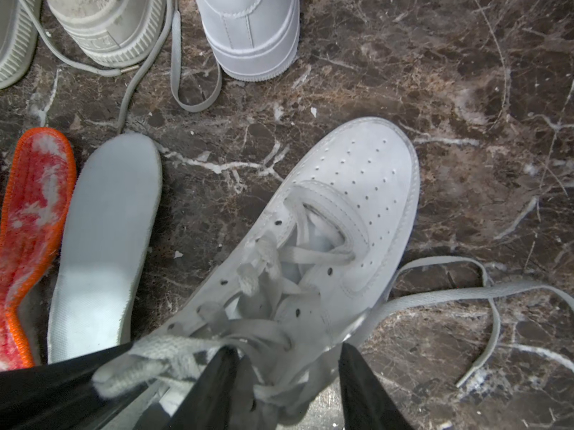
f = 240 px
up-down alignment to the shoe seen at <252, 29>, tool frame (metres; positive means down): -0.12
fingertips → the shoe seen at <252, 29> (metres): 0.18
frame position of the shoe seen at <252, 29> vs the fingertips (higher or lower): higher
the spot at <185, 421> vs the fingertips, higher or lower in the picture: lower
